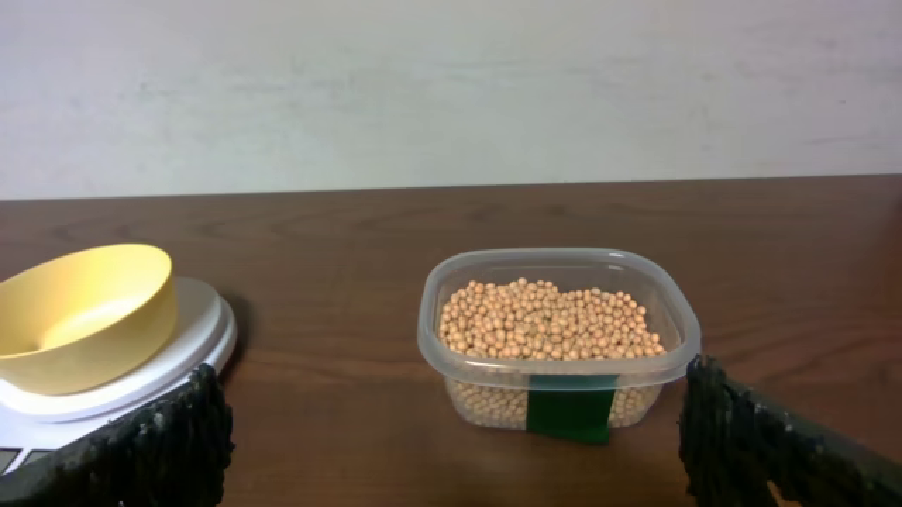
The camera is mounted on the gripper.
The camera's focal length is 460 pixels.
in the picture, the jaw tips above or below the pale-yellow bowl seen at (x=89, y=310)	below
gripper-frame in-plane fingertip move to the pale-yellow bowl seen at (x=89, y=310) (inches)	10.4 left and 4.2 down
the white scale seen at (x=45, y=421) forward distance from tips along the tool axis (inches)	5.2
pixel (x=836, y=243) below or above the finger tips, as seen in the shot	above
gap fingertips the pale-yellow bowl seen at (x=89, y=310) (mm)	356
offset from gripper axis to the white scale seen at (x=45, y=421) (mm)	242 left and 136 down
